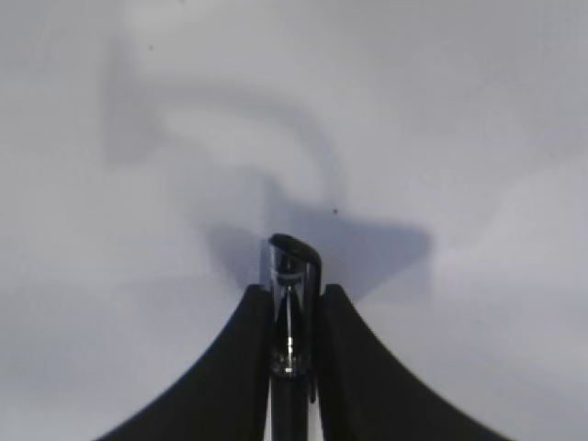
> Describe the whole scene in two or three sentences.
A slim black and clear object, which looks like a pen or marker, stands between two dark gripper fingers at the bottom of the view. Behind it is a plain, pale surface with a few small dark specks. Soft bluish-grey shadows fall across the surface, and the image is somewhat blurry.
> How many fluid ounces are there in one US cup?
8 fluid ounces
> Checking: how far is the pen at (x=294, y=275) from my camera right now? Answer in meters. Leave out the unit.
0.107
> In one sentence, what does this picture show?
It shows a close view of a dark two-fingered gripper with a slender, pen-like object between its fingers, above a pale surface marked by soft shadows.
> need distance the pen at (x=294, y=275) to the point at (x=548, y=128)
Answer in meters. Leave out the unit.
0.078
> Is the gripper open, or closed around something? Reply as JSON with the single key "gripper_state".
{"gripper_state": "closed around something"}
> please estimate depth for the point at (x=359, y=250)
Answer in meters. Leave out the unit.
0.127
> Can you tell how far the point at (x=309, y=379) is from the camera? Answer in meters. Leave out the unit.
0.111
